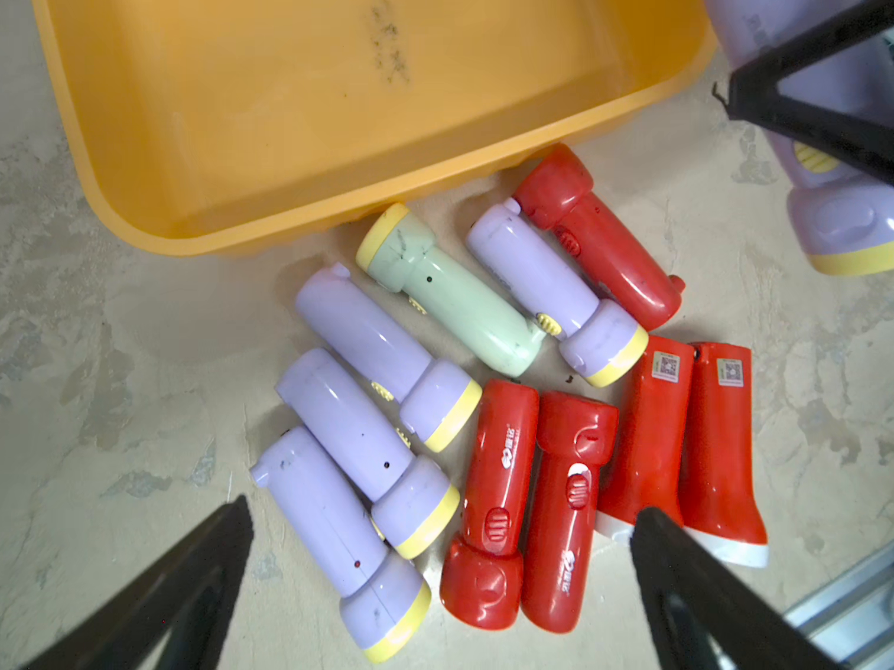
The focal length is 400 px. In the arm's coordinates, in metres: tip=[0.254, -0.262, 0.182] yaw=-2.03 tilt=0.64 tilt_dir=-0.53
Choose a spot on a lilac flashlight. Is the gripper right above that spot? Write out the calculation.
Lilac flashlight: at (841, 224)
Where the gripper would land: (435, 444)
Offset right in the picture ≈ 0.145 m
Offset up in the picture ≈ 0.084 m
Picture right, in the arm's axes = (cos(yaw), sin(yaw)) = (cos(-2.03), sin(-2.03)) = (-0.443, -0.896)
Picture up, in the arm's axes = (-sin(yaw), cos(yaw)) = (0.896, -0.443)
Move = offset right · picture right + offset up · picture up = 0.145 · (-0.443, -0.896) + 0.084 · (0.896, -0.443) = (0.011, -0.167) m
Goal = tip + move = (0.254, -0.262) + (0.011, -0.167) = (0.265, -0.429) m
Length of the move = √(0.011² + (-0.167)²) = 0.167 m
Lined up (within 0.02 m)? 0.167 ≥ 0.02, so no
